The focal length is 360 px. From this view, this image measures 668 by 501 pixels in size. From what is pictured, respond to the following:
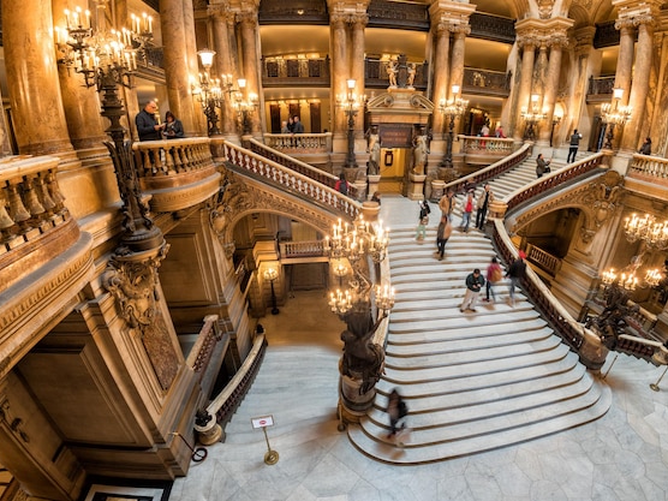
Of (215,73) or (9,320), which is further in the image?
(215,73)

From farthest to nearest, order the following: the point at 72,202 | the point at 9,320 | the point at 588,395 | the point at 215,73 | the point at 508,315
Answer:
the point at 215,73, the point at 508,315, the point at 588,395, the point at 72,202, the point at 9,320

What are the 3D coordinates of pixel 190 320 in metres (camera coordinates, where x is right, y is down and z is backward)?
(-3.97, 1.93, -10.16)

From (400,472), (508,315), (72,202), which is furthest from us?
(508,315)

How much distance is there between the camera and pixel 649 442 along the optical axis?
6853 mm

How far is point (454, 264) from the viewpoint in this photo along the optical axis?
33.8ft

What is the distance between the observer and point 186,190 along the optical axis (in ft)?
22.2

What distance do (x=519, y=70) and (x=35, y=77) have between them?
18.2 m

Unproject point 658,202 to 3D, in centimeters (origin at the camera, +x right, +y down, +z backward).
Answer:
(1050, -155, -1124)

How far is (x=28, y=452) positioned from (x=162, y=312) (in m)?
2.49

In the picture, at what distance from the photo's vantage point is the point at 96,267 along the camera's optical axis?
4864 mm

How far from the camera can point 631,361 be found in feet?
30.5

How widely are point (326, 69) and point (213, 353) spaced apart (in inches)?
498

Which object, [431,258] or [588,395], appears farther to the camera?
[431,258]

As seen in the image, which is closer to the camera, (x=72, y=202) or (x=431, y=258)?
(x=72, y=202)

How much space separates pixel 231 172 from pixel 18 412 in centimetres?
702

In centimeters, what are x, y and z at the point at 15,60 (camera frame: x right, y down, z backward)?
(-392, -234, -458)

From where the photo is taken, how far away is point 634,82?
40.5 feet

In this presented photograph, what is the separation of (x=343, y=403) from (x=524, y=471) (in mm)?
3445

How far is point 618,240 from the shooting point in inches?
509

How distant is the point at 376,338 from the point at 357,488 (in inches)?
115

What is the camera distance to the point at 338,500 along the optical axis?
5.86 meters

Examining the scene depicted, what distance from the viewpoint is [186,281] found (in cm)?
972
